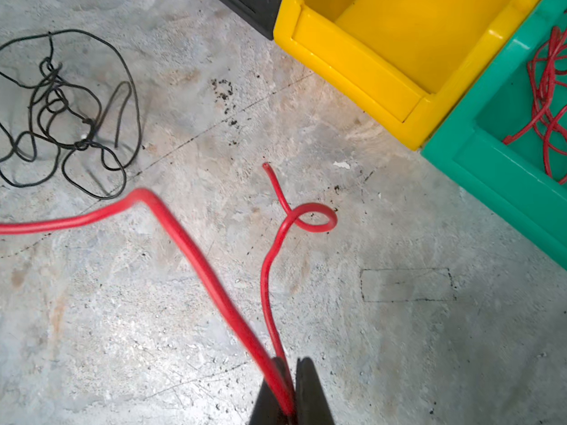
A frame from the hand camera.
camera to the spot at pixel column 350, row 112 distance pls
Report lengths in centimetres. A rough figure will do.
It's roughly 22 cm from the lens.
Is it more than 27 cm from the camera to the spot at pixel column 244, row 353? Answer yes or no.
No.
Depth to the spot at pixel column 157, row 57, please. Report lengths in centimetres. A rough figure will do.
Close to 25 cm.
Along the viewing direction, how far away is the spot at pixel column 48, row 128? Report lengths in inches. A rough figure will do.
10 in from the camera.
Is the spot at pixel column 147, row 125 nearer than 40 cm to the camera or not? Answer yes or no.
Yes.
